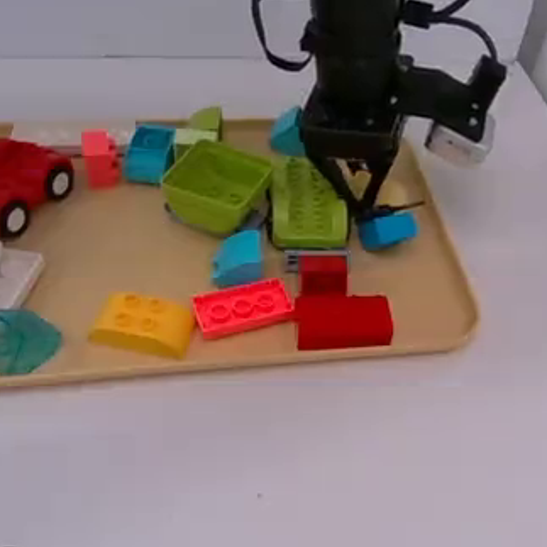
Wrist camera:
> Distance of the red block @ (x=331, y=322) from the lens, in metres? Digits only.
0.441
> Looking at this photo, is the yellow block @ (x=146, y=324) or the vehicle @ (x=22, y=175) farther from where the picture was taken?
vehicle
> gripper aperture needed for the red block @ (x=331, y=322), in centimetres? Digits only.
3.6
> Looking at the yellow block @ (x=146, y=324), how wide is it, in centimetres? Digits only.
3.6
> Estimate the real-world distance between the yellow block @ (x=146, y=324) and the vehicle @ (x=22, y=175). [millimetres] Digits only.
169
